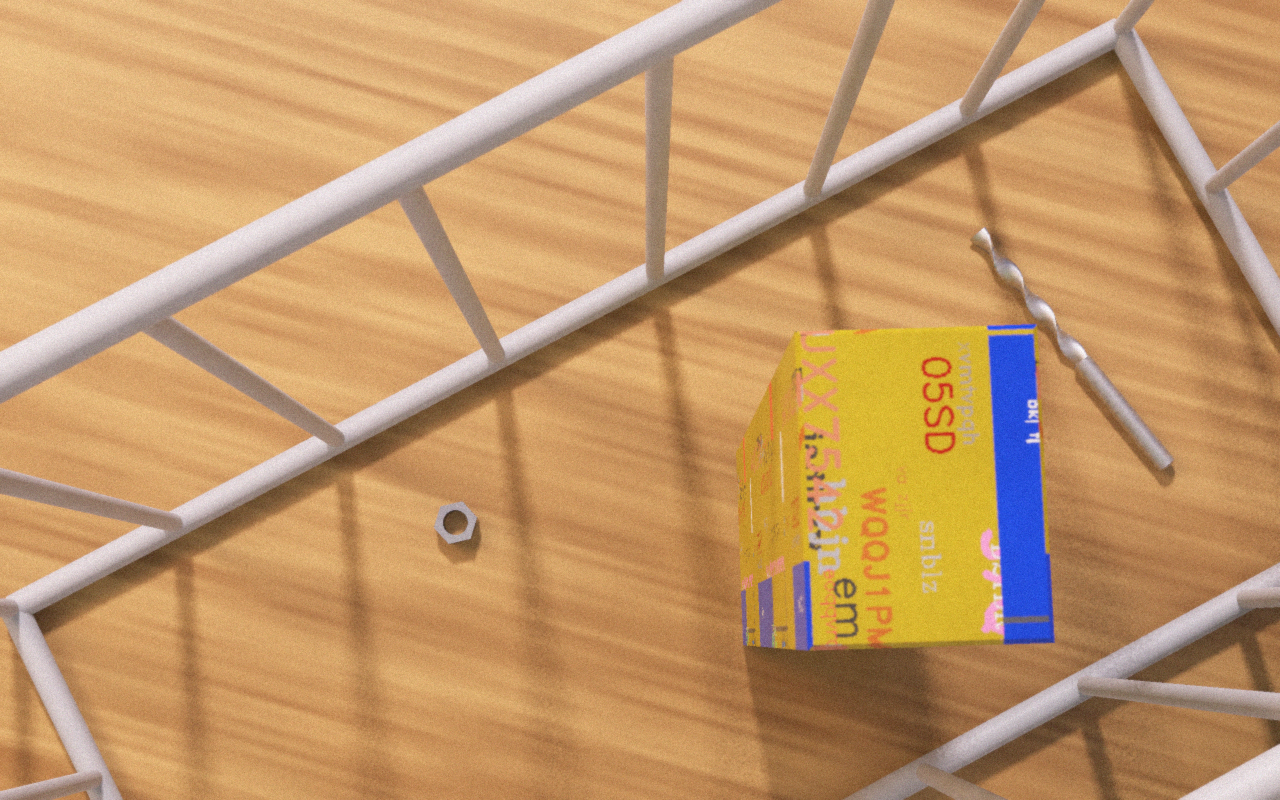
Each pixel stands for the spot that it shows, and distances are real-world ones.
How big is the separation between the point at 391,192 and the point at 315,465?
204mm

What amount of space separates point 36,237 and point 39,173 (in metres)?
0.017

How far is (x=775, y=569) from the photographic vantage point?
35.8cm

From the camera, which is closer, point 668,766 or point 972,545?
point 972,545

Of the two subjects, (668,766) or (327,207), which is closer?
(327,207)

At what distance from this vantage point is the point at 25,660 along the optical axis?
0.481m

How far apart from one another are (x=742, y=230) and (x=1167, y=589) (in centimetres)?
14.0

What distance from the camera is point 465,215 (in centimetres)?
50.2

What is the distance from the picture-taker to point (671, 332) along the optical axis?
1.633 ft

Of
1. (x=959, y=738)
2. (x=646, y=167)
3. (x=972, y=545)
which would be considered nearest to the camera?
(x=972, y=545)

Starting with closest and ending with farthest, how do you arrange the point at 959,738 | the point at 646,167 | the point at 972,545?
the point at 972,545
the point at 646,167
the point at 959,738

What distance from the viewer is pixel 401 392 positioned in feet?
1.605

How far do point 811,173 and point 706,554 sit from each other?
0.099 meters

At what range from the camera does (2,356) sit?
29.2 centimetres

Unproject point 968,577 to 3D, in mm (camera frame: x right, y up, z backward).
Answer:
(49, -27, -292)

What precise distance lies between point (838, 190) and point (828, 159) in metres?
0.042

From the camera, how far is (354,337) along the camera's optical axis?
0.498m

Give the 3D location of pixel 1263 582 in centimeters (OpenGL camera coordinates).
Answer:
(15.4, -4.5, -48.2)

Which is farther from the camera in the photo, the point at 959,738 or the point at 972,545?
the point at 959,738

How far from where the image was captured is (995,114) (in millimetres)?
504

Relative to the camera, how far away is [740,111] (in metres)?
0.505

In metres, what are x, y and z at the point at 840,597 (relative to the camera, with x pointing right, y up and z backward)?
(0.030, -0.030, -0.292)

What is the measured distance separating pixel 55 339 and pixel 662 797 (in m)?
0.239
